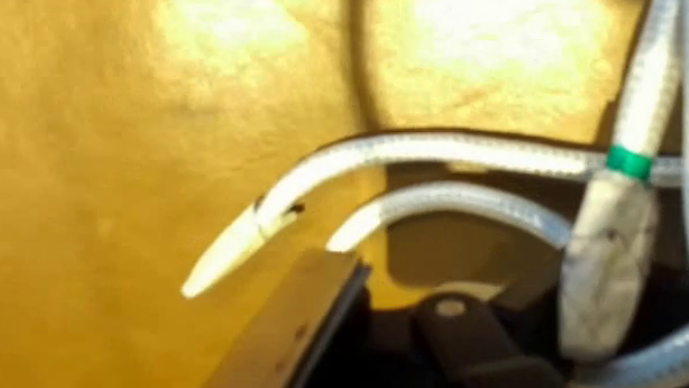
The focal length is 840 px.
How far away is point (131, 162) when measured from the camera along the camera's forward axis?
0.201 m

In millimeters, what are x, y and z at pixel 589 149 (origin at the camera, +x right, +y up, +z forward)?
(48, 9, 160)

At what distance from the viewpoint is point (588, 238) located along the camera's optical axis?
0.140 m

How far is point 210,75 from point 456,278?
69mm

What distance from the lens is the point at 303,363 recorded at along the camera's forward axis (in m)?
0.111

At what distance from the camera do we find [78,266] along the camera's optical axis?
0.703 ft

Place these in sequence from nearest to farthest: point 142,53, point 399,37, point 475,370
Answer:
point 475,370
point 399,37
point 142,53

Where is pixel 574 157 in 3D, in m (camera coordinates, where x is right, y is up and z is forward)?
(0.044, 0.007, 0.158)

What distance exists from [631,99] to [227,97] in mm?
87

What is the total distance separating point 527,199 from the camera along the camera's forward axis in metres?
0.168

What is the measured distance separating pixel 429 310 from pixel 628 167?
45mm

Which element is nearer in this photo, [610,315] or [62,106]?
[610,315]

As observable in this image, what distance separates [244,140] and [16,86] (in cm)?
5.9

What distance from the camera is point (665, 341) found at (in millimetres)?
136

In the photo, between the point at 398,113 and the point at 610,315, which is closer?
the point at 610,315

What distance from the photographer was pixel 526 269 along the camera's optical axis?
6.76 inches

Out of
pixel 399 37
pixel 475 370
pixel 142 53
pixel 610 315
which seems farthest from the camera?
pixel 142 53

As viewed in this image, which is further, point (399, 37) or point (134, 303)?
point (134, 303)

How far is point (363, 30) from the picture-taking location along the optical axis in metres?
0.171

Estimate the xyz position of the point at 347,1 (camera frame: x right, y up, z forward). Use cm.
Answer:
(0.1, 3.9, 17.1)

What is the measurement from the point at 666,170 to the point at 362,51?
0.065 m

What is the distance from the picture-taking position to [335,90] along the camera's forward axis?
0.581 feet

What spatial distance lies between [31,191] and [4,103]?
21mm
